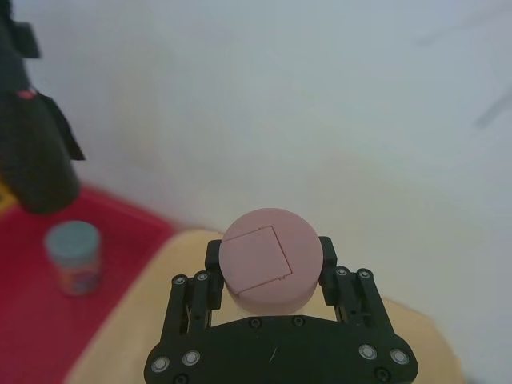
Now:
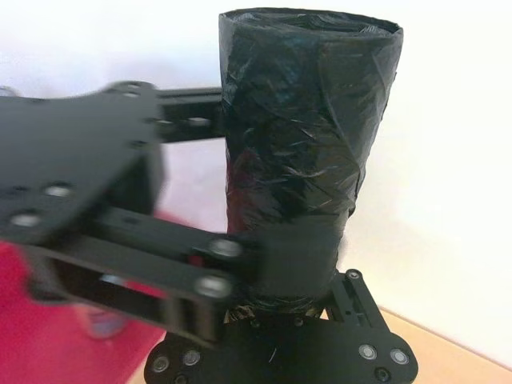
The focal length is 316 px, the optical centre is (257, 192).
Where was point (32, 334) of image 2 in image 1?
[15, 295]
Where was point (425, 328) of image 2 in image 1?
hidden
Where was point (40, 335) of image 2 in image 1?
[23, 295]
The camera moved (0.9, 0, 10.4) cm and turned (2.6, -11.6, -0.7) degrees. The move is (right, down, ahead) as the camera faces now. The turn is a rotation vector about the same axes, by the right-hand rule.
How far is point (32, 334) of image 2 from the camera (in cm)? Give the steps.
Match in image 1: (15, 295)
Lens distortion: small
With the camera's turn undone = (15, 295) rotated by (-2.6, 11.6, 0.7) degrees = (100, 295)
Shift in x = 100 - 32 = 68 px
Pixels from centre = 100 - 257 = -157 px
Depth = (focal length × move right - pixels from centre × move ahead) / shift = (316 × 0.9 - (-157) × 10.4) / 68 = (284.4 - (-1632.8)) / 68 = 1917.2 / 68 = 28.2 cm
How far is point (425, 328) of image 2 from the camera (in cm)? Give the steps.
Match in image 1: hidden, so can't triangulate
Depth by eye ≈ 25.8 cm
